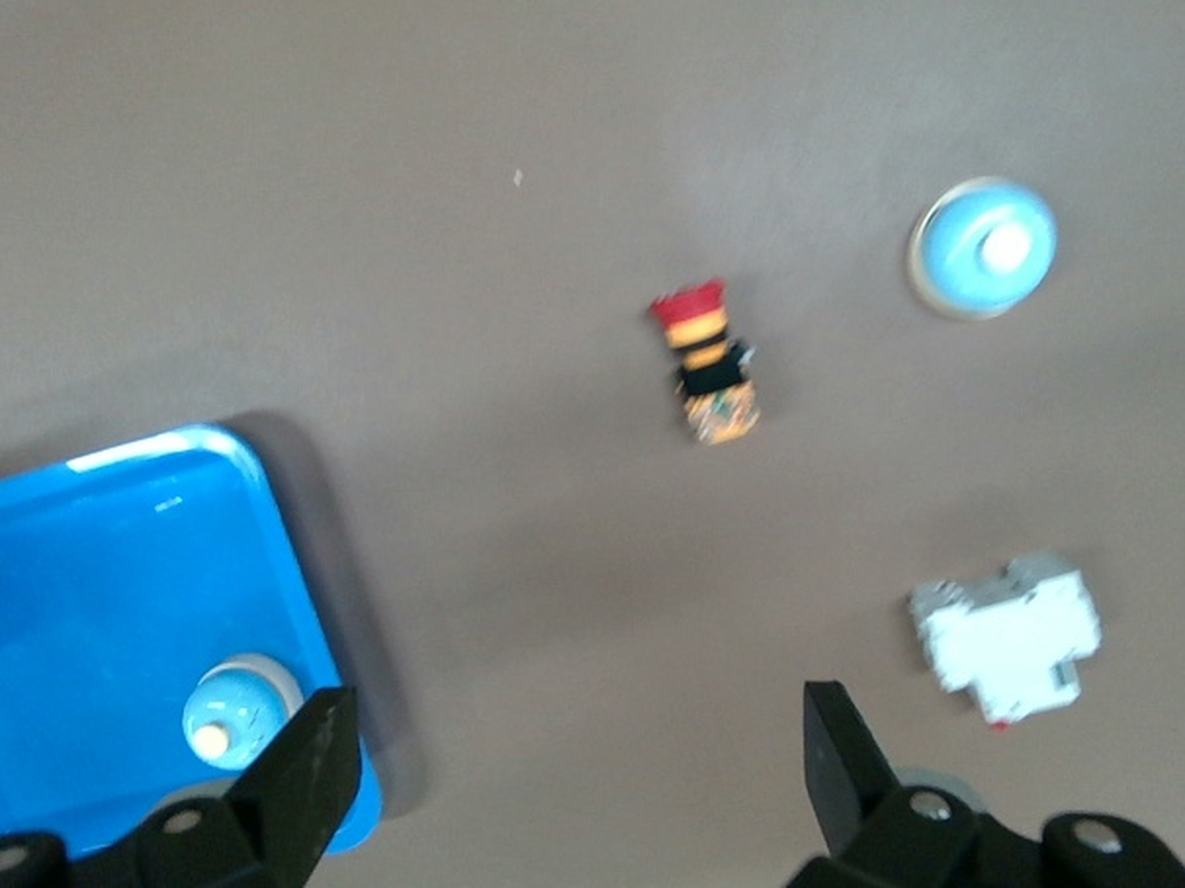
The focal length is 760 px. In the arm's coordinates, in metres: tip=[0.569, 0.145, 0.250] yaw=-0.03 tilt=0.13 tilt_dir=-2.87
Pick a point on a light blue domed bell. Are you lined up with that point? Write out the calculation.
Light blue domed bell: pixel (984, 243)
Spot straight below the gripper: (664, 458)
Offset right in the image ~ 0.150 m
Offset up in the image ~ 0.109 m
Image right, in the arm's axes = (cos(yaw), sin(yaw)) = (cos(-0.03), sin(-0.03)) = (1.000, -0.030)
Image up, in the arm's axes = (-sin(yaw), cos(yaw)) = (0.030, 1.000)
Move = offset right * image right + offset up * image up = 0.150 * (1.000, -0.030) + 0.109 * (0.030, 1.000) = (0.153, 0.104) m
Goal = tip + move = (0.569, 0.145) + (0.153, 0.104) = (0.722, 0.249) m
Length of the move = sqrt(0.153**2 + 0.104**2) = 0.185 m
Lined up (within 0.02 m)? 0.185 >= 0.02, so no
